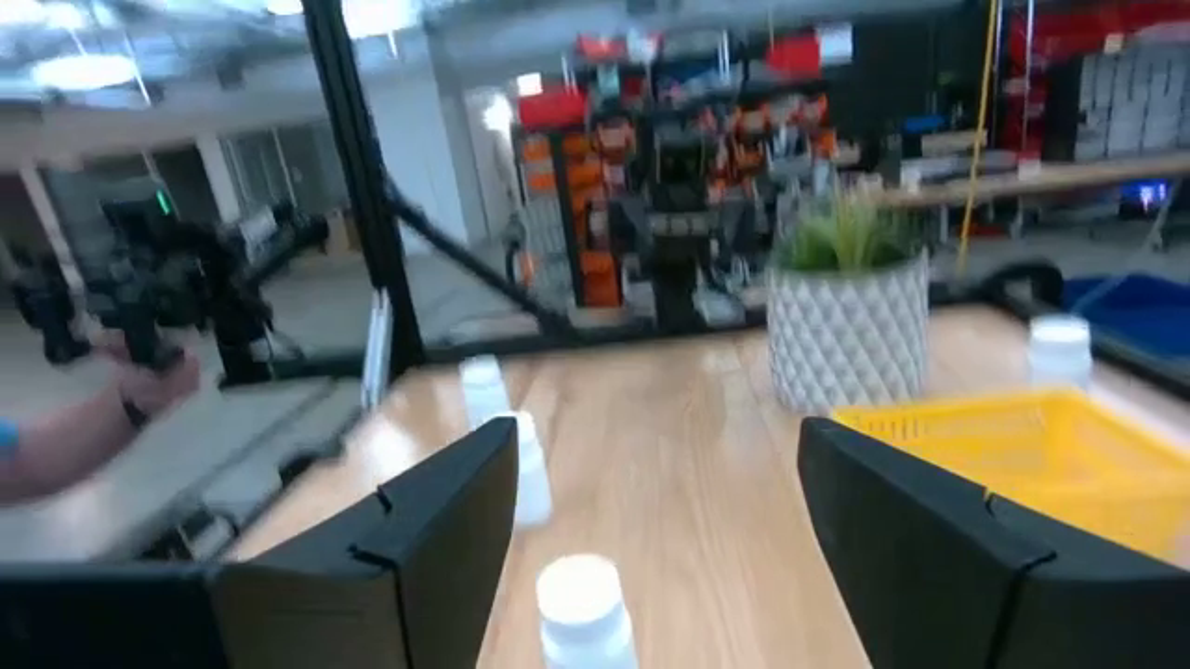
Edge to edge, the plant at (848, 238) spans 6.0 centimeters.
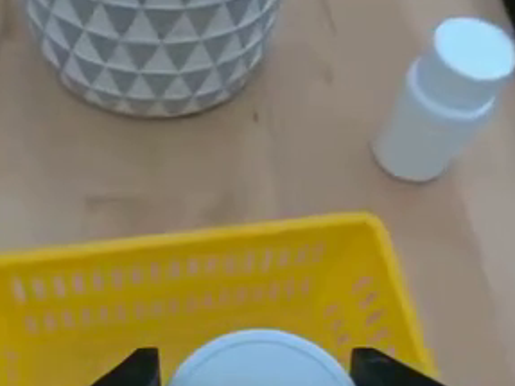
Edge to edge, the white bottle at (454, 79) spans 3.9 centimeters.
